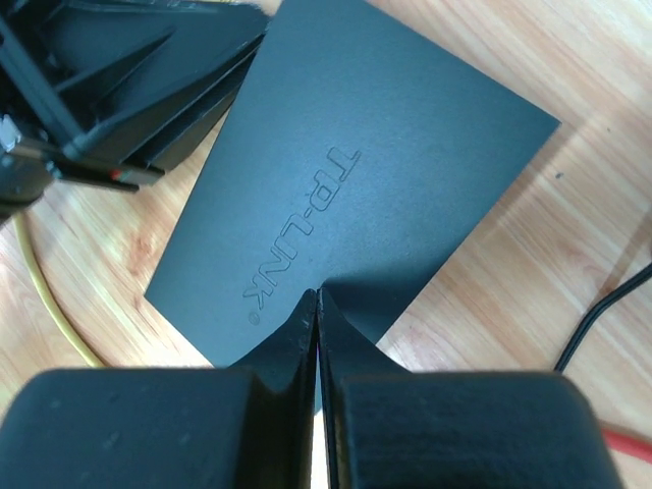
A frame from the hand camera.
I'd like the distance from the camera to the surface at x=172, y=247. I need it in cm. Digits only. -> 17.8
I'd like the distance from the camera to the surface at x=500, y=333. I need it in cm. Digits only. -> 15.0
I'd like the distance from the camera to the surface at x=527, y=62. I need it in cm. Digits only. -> 12.9
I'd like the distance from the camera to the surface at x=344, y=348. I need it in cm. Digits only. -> 8.8
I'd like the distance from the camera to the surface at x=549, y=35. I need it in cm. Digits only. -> 12.5
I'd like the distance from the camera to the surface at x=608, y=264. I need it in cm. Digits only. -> 13.1
